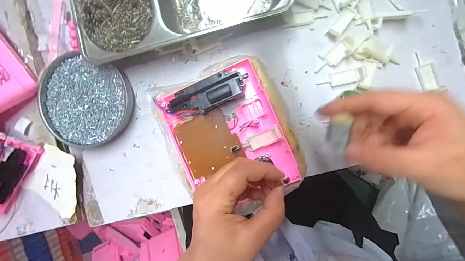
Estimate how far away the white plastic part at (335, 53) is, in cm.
28.2
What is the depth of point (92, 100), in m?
0.306
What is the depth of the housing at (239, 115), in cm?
25.8
